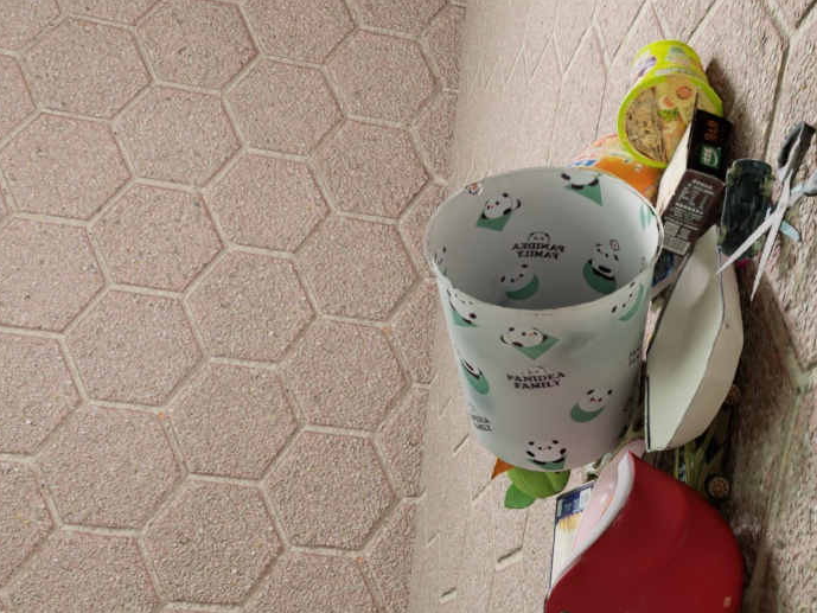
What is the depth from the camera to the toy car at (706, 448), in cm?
102.2
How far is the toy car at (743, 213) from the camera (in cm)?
96.8
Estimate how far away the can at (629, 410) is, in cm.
127.4
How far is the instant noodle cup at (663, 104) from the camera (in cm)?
118.2
